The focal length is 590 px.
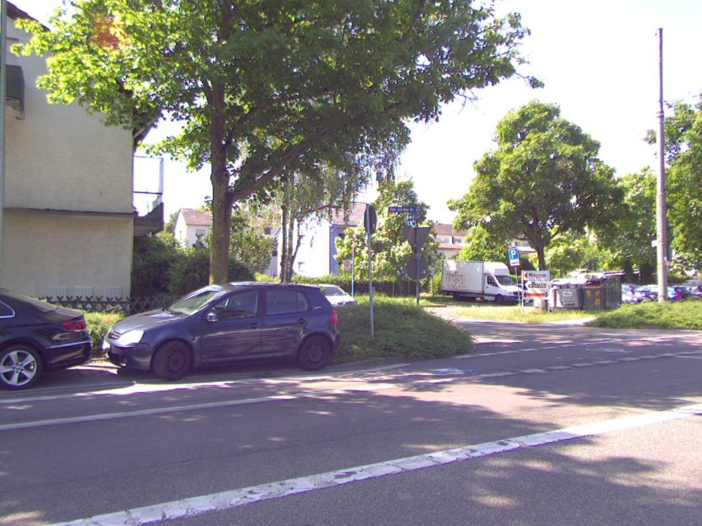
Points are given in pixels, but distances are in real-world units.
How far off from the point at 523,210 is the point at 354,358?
2186 centimetres

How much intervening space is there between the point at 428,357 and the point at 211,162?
612 cm

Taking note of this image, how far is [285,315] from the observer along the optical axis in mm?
10242

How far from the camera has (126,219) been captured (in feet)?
58.7

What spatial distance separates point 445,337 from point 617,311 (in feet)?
38.4

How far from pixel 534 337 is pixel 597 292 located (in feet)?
60.2

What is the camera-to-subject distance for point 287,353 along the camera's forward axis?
10335mm

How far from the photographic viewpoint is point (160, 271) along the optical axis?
1812 cm

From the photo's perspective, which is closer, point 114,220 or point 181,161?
point 181,161

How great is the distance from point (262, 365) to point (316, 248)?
51.2 m

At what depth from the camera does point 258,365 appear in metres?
10.1

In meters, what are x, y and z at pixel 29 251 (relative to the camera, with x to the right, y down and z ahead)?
(-9.38, -0.33, 16.61)

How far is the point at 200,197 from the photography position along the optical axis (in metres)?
14.1

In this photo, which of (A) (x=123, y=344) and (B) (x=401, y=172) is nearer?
(A) (x=123, y=344)

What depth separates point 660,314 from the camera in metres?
21.7

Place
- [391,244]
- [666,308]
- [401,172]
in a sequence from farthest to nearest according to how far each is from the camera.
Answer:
1. [401,172]
2. [391,244]
3. [666,308]

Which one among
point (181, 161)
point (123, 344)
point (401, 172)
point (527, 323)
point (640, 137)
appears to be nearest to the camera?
point (123, 344)

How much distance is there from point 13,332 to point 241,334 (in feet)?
11.2

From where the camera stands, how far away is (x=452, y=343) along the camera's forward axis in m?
13.5

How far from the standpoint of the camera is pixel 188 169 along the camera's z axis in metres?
15.9

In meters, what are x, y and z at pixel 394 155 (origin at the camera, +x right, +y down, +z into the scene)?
(1.63, -3.93, 22.88)

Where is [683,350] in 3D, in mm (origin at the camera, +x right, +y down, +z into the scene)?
(6626, 1687, 12521)

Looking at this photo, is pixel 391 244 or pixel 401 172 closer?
pixel 391 244
